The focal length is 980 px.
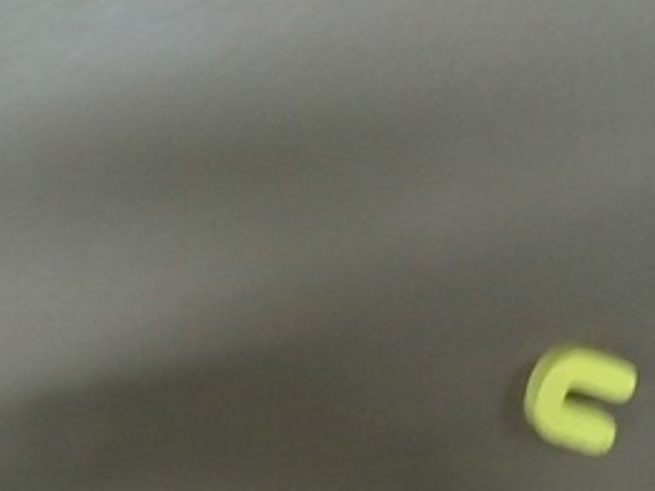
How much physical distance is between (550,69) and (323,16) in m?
0.058

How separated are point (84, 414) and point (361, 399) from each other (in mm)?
70

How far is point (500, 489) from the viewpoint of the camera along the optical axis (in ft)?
0.868

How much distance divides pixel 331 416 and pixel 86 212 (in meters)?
0.081

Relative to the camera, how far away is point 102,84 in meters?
0.225

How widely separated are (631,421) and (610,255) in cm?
4.6

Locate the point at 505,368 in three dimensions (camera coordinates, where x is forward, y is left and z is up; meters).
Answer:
(0.258, -0.045, -0.031)

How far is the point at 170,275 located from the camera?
0.238 meters

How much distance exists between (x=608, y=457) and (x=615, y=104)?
9.4 cm

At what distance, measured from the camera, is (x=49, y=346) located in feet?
0.775

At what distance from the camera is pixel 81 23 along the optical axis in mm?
222

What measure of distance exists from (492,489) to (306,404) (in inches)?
2.20

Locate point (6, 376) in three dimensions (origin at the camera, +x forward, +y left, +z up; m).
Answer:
(0.236, 0.079, -0.032)

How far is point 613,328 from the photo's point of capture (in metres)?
0.260

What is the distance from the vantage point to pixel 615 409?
266 mm

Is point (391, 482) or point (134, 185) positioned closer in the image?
point (134, 185)

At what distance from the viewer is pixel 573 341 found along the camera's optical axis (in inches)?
10.21

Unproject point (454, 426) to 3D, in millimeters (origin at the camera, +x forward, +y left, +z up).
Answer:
(259, -32, -47)

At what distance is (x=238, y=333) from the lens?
0.244 metres

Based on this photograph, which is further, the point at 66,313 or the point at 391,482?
the point at 391,482
